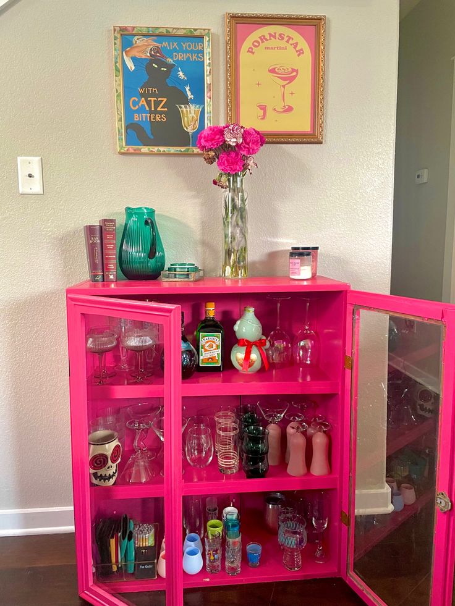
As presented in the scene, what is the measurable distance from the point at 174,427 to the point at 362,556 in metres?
0.81

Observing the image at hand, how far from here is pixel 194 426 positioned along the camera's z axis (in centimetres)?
155

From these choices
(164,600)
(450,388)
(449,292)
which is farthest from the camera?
(449,292)

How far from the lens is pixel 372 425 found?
148 cm

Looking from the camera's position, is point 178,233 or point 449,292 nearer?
point 178,233

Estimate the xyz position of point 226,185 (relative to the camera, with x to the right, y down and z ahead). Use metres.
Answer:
(0.00, -0.42, 1.52)

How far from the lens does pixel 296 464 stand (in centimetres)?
150

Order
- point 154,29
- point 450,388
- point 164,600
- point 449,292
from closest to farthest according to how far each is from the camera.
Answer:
point 450,388
point 164,600
point 154,29
point 449,292

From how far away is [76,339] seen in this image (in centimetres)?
132

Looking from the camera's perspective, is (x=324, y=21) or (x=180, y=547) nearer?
(x=180, y=547)

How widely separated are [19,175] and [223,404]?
117cm

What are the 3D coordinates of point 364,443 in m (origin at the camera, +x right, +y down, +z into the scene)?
(0.47, 0.48, 1.46)

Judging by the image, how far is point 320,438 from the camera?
1.49 meters

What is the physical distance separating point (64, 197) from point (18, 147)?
0.24 m

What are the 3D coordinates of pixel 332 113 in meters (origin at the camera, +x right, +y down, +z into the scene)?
(0.40, -0.73, 1.65)

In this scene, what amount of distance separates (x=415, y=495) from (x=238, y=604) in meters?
0.68

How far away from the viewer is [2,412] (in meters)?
1.71

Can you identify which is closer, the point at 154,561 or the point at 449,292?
the point at 154,561

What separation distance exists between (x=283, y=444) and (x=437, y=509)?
64 cm

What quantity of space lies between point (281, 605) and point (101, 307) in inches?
43.9

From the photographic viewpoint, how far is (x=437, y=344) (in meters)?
1.09

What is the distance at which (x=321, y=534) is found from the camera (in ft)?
5.21

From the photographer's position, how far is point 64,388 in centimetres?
172
